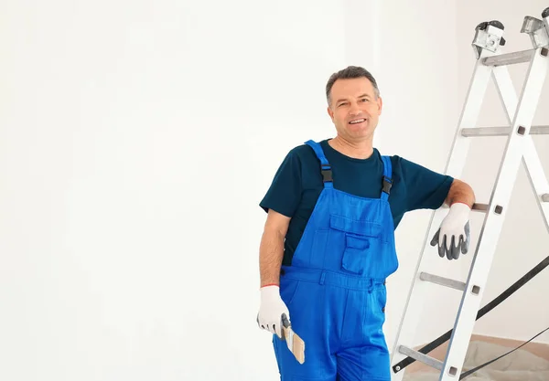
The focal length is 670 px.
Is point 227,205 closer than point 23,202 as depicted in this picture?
No

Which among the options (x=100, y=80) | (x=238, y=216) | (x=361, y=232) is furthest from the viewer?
(x=238, y=216)

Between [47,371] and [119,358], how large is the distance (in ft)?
1.10

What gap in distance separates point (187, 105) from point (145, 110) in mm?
234

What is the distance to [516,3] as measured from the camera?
14.8 ft

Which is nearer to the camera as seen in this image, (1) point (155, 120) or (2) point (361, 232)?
(2) point (361, 232)

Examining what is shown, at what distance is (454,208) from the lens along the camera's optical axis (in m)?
2.49

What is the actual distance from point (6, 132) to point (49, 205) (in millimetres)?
331

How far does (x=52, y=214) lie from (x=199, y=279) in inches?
32.4

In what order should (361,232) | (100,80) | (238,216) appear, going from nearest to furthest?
(361,232)
(100,80)
(238,216)

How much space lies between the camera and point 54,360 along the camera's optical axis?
275cm

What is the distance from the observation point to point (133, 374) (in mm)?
3010

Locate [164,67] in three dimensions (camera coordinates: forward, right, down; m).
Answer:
(3.13, -0.51, -0.57)

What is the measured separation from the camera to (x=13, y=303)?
2.62 metres

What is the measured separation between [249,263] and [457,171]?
3.84 ft

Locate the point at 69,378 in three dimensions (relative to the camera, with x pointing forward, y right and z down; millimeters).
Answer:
(2791, -848, 782)

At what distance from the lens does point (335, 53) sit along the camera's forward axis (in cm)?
395

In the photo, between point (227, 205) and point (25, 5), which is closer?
point (25, 5)

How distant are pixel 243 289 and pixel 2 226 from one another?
1.29m

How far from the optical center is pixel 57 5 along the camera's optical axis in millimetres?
2760

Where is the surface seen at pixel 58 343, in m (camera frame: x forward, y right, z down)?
(2.76, -0.89, 0.63)

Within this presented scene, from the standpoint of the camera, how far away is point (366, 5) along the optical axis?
418cm

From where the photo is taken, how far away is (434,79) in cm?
466
